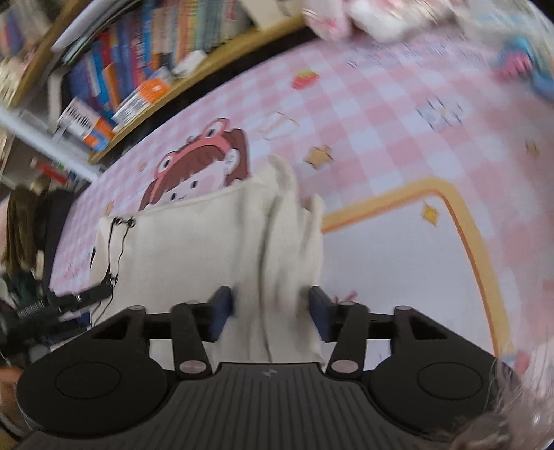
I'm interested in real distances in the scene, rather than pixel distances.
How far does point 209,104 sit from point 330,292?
35.5 centimetres

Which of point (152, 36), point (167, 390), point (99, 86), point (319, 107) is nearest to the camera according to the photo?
point (167, 390)

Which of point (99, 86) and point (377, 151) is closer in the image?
point (377, 151)

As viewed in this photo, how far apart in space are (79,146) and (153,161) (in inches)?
14.02

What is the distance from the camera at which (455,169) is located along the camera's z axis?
0.506ft

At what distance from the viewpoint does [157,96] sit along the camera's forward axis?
431 mm

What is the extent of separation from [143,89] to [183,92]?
8.4 cm

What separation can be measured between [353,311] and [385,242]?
0.096 m

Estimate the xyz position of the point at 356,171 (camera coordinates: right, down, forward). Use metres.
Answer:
(0.072, -0.048, 0.199)

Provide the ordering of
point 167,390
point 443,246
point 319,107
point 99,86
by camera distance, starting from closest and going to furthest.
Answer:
point 167,390 < point 443,246 < point 319,107 < point 99,86

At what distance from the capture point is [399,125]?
0.194m

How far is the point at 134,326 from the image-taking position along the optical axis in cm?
7.1

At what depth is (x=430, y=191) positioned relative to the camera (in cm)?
16.0

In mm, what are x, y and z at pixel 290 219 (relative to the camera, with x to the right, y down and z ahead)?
(14, -7, 163)

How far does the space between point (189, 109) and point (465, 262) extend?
0.460 metres

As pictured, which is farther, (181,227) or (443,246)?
(181,227)

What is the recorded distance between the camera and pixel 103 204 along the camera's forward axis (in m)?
0.461

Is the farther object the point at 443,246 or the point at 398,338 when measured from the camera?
the point at 443,246

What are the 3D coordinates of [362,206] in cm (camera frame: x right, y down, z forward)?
(7.1, -1.8, 18.5)

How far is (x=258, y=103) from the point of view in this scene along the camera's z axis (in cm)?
31.0

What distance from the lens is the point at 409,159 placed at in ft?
0.583

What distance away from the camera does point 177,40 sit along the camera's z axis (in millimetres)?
380

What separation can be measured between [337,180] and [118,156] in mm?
602
